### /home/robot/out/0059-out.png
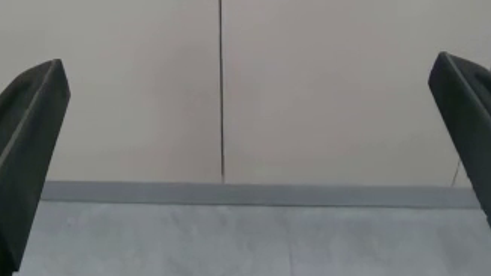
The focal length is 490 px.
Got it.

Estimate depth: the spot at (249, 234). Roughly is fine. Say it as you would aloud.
Thirty-eight inches.
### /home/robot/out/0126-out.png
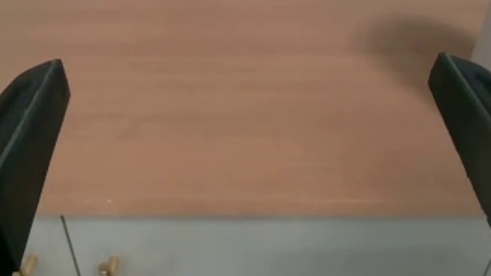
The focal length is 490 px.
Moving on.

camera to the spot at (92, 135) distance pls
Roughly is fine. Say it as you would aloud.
Eighteen inches.
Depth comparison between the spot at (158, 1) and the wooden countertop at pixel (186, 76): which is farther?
The spot at (158, 1).
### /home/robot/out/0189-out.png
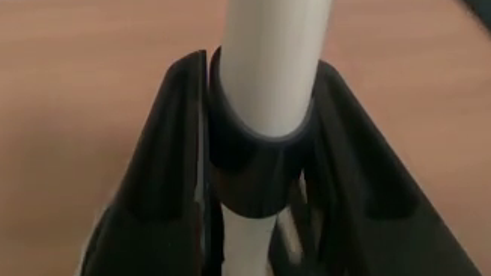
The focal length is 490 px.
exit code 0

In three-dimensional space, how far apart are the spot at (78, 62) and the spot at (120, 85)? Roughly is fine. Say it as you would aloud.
Two inches.
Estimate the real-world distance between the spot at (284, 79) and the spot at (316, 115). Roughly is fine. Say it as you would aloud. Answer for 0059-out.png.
Four inches.
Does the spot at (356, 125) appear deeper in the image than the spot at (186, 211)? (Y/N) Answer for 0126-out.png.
Y.
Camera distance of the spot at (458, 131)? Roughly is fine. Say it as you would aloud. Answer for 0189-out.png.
Twenty inches.
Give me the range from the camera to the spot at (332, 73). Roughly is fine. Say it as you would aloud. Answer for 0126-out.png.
Twenty-two inches.
